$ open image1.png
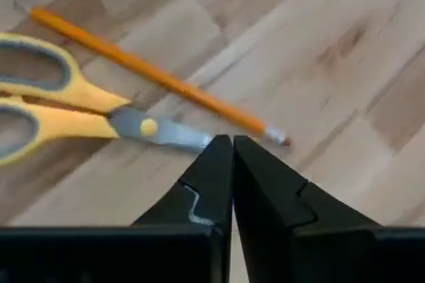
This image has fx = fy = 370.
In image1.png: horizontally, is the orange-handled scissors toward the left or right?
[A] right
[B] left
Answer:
[B]
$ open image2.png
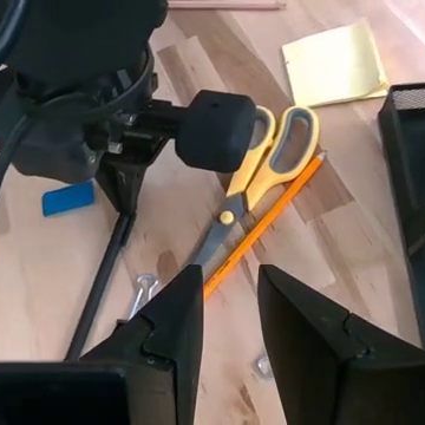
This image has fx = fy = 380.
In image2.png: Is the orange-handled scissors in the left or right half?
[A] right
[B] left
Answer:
[A]
